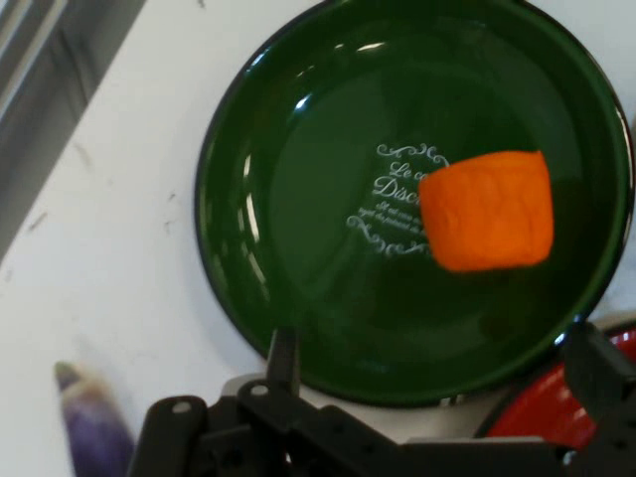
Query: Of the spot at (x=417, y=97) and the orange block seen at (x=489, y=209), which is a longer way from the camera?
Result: The spot at (x=417, y=97)
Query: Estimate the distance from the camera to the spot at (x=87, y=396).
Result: 34.5 centimeters
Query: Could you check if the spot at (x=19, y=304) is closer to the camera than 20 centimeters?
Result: No
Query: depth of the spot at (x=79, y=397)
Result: 34.3 centimeters
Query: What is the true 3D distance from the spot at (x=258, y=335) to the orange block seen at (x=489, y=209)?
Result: 13.6 centimeters
